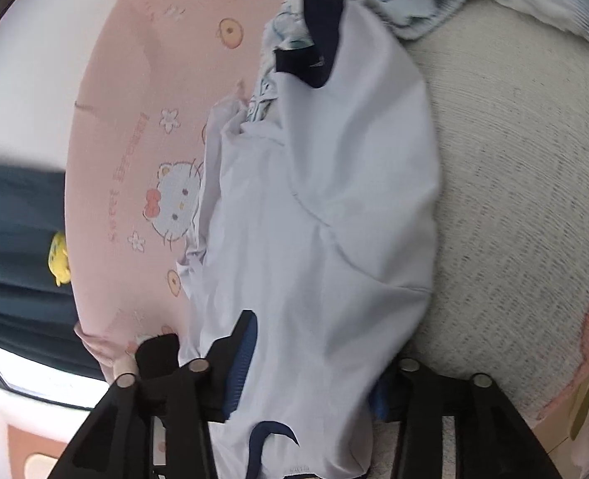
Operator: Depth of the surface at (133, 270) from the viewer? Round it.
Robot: ~56cm.
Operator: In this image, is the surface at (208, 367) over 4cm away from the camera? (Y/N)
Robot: Y.
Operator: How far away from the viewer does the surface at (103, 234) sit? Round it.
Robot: ~51cm.
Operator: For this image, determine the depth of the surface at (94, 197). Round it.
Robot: ~46cm.
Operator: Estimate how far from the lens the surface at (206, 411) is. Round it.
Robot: ~6cm.
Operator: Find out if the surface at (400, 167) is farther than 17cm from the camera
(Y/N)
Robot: N.
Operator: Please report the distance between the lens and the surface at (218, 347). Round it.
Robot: ~9cm.
